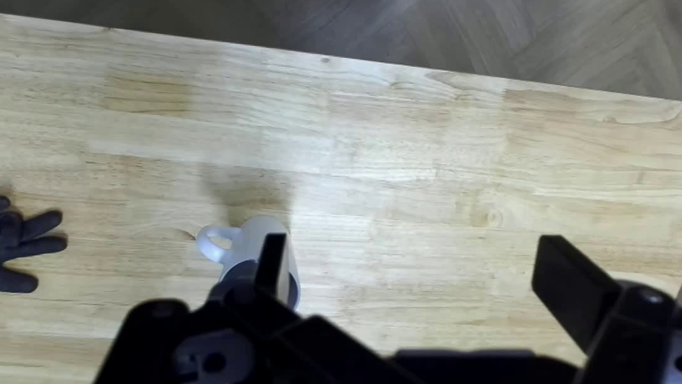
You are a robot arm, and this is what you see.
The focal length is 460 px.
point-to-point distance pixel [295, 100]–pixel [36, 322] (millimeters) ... 442
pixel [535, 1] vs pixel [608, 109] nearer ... pixel [608, 109]
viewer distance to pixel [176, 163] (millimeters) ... 537
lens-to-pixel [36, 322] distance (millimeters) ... 584
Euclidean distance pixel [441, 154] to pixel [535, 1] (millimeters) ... 916
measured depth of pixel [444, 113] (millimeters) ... 556
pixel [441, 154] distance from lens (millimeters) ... 573
